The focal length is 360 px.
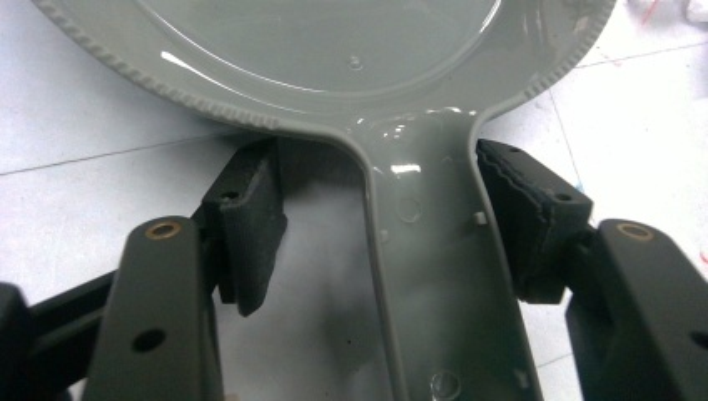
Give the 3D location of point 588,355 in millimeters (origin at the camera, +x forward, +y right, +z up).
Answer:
(65, 42, -28)

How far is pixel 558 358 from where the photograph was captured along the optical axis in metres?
0.111

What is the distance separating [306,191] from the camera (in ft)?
0.351

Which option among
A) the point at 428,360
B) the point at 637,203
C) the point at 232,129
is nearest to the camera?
the point at 428,360

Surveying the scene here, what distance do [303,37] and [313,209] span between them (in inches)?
1.98

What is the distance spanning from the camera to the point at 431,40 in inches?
4.36

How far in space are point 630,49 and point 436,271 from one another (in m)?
0.126

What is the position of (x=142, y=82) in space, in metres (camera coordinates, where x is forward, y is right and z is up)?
(0.071, -0.042, 0.023)

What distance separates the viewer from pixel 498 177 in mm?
84

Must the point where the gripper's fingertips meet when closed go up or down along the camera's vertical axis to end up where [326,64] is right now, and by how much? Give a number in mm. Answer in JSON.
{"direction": "up", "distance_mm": 35}

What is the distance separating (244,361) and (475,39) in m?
0.115

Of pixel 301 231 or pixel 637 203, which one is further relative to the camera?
pixel 637 203

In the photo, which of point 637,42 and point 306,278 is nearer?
point 306,278

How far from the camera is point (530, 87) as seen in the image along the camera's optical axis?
9.2cm

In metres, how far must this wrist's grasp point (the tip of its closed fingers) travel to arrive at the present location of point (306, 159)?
0.020

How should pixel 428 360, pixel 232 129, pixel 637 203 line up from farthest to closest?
pixel 637 203 > pixel 232 129 > pixel 428 360

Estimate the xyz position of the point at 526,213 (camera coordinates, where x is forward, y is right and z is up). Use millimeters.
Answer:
(75, 36, -3)

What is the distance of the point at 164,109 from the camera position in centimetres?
10.3

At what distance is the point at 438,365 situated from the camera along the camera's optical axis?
0.075 meters

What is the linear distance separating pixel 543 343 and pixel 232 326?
93 mm

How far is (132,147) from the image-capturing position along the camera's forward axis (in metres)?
0.100

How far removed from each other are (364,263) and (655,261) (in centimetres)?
6.7

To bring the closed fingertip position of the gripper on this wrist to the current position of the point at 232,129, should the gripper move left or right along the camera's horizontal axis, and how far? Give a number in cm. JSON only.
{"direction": "left", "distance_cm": 3.9}

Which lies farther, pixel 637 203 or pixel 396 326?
pixel 637 203

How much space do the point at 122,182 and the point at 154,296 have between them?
0.191ft

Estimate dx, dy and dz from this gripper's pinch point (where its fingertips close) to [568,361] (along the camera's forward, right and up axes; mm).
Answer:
(4, 62, -55)

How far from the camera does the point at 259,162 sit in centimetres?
8.3
